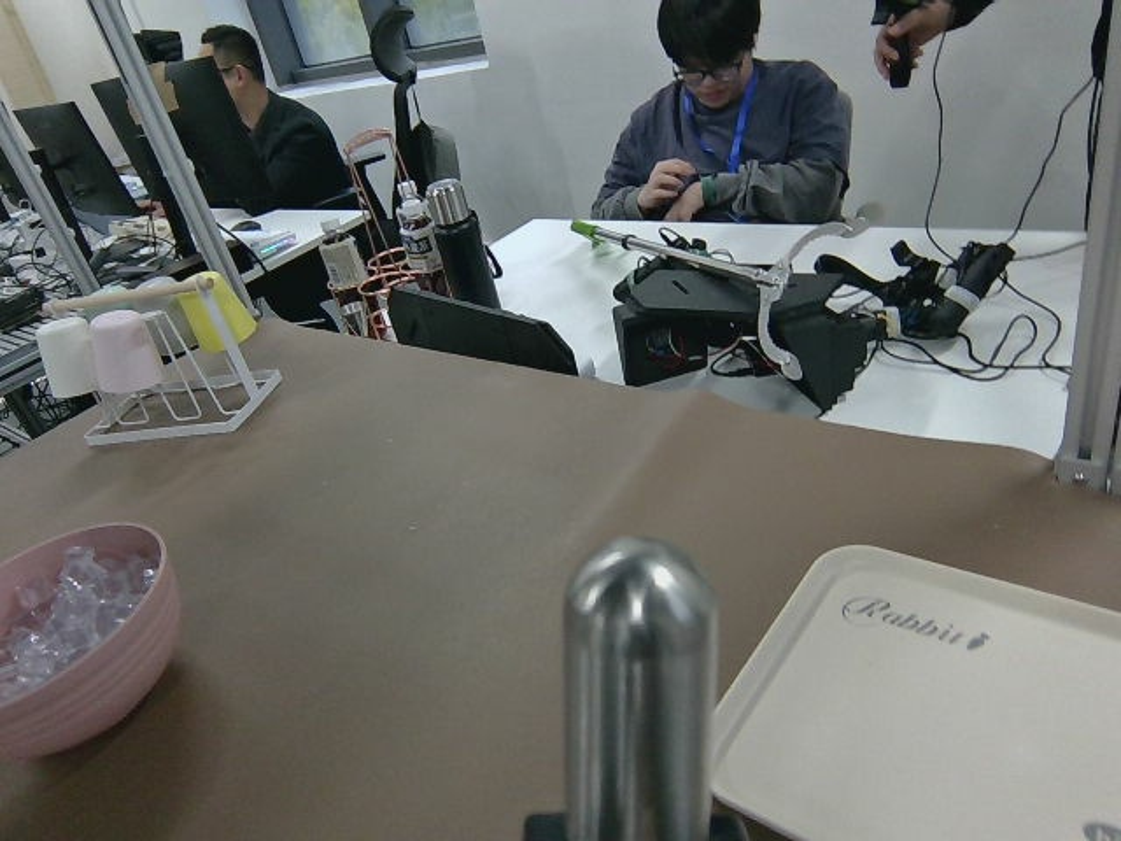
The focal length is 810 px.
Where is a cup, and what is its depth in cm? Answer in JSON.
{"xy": [126, 358], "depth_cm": 95.4}
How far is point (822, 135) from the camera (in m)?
1.686
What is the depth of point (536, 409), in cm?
87.1
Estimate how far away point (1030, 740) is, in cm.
44.1
